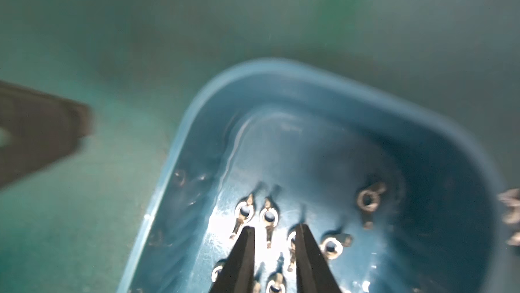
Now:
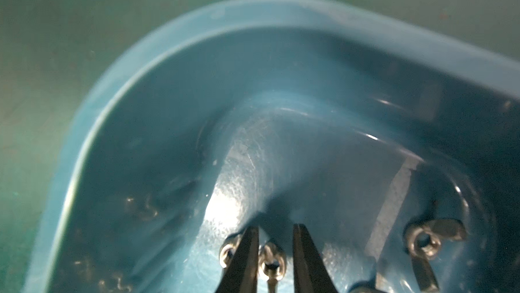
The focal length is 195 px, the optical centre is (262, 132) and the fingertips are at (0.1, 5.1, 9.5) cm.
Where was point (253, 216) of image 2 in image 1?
[257, 184]
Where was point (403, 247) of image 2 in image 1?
[355, 205]
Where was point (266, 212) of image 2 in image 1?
[266, 182]
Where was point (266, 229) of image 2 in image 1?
[264, 190]
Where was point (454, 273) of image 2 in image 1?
[387, 219]
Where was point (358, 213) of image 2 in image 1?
[326, 182]
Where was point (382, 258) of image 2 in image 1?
[342, 213]
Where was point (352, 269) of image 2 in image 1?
[323, 223]
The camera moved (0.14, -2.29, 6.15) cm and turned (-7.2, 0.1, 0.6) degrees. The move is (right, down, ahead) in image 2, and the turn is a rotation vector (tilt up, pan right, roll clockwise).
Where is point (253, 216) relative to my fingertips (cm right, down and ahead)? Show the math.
Match in image 1: (257, 184)
Lens distortion: small
Corrected for the turn = (257, 184) rotated by (7.2, -0.1, -0.6) degrees = (257, 159)
Parallax in y = 159 − 216 = -57 px
Pixels from centre = 159 − 132 = 27 px
Depth = (focal length × move down − pixels from centre × move ahead) / parallax = (195 × (-2.29) − 27 × 6.15) / (-57) = (-446.55 − 166.05) / (-57) = -612.6 / (-57) = 10.7 cm
Right of the camera ≈ -0.5 cm
Down from the camera ≈ 4.3 cm
From the fingertips = (right, down, depth) − fingertips = (-0.5, 4.3, 10.7) − (0.1, 5.1, 9.5) = (-0.6, -0.8, 1.2) cm
Between the fingers? maybe
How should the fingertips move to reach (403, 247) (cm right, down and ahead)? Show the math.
Match in image 1: (355, 205)
Lens distortion: small
Corrected for the turn = (355, 205) rotated by (7.2, -0.1, -0.6) degrees = (352, 177)
Parallax in y = 177 − 247 = -70 px
Pixels from centre = 177 − 132 = 45 px
Depth = (focal length × move down − pixels from centre × move ahead) / parallax = (195 × (-2.29) − 45 × 6.15) / (-70) = (-446.55 − 276.75) / (-70) = -723.3 / (-70) = 10.3 cm
Right of the camera ≈ 7.5 cm
Down from the camera ≈ 5.7 cm
From the fingertips = (right, down, depth) − fingertips = (7.5, 5.7, 10.3) − (0.1, 5.1, 9.5) = (7.4, 0.6, 0.8) cm
Between the fingers? no
